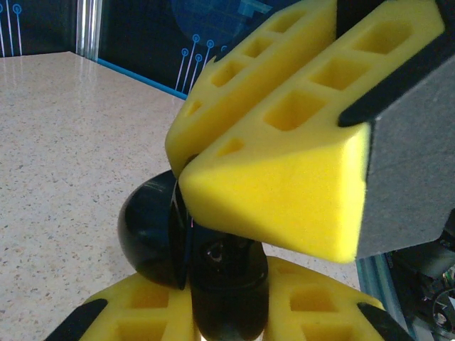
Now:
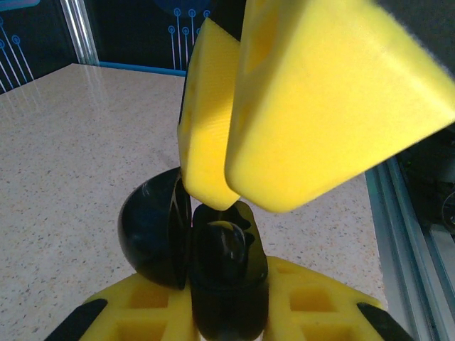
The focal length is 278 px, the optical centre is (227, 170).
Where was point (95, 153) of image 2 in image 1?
[81, 159]
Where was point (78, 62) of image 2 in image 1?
[75, 52]
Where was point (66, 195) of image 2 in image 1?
[38, 200]
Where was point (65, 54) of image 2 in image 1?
[64, 39]
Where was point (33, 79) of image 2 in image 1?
[21, 54]
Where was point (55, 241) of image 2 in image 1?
[14, 259]
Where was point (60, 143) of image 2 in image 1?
[41, 135]
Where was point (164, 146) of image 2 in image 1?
[158, 170]
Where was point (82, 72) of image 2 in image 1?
[77, 64]
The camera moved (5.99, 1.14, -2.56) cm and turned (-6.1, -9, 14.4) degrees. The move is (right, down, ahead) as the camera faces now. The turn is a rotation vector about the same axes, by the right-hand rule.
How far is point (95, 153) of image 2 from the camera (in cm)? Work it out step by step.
In image 1: (81, 159)
Lens distortion: small
With the camera's turn undone = (81, 159) rotated by (6.1, 9, -14.4) degrees = (130, 160)
Shift in x = 130 - 95 = 35 px
Pixels from centre = 130 - 227 = -97 px
Depth = (focal length * move right - pixels from centre * move ahead) / shift = (278 * 5.99 - (-97) * (-2.56)) / 35 = (1665.22 - 248.32) / 35 = 1416.9 / 35 = 40.5 cm
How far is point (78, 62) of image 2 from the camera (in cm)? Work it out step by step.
In image 1: (75, 52)
Lens distortion: small
With the camera's turn undone = (75, 52) rotated by (6.1, 9, -14.4) degrees = (96, 62)
Shift in x = 96 - 78 = 18 px
Pixels from centre = 96 - 227 = -131 px
Depth = (focal length * move right - pixels from centre * move ahead) / shift = (278 * 5.99 - (-131) * (-2.56)) / 18 = (1665.22 - 335.36) / 18 = 1329.86 / 18 = 73.9 cm
